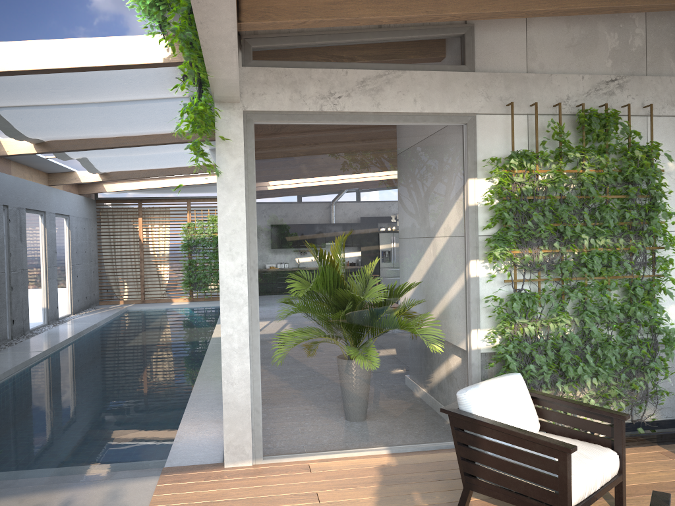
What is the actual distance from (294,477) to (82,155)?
8.46 m

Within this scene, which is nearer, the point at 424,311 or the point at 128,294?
the point at 424,311

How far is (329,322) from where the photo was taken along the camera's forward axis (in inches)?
178

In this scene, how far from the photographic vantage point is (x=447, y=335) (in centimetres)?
466

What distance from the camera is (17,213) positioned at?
11.1m

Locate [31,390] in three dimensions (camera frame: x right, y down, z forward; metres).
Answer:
(-3.79, 1.70, 7.24)

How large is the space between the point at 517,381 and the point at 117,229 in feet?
52.2

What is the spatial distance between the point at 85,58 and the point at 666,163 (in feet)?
17.1

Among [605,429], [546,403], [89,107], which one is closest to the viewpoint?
[605,429]

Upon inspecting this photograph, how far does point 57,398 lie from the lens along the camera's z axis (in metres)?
6.80

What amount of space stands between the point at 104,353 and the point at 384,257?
678 centimetres

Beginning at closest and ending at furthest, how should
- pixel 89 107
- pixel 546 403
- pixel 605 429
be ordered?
pixel 605 429 → pixel 546 403 → pixel 89 107

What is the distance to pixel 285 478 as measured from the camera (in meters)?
4.12

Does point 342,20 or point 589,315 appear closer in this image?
point 342,20

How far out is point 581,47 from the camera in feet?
15.7

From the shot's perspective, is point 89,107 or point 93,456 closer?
point 93,456

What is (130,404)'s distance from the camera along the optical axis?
649cm

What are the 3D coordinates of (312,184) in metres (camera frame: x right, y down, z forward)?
(-0.19, -0.53, 4.47)

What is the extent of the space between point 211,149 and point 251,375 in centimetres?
861

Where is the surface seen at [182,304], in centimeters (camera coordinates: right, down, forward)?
(-444, 148, 1673)

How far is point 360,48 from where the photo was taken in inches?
178

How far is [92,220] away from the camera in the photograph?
1662cm

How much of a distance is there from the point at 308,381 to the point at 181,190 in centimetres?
1389
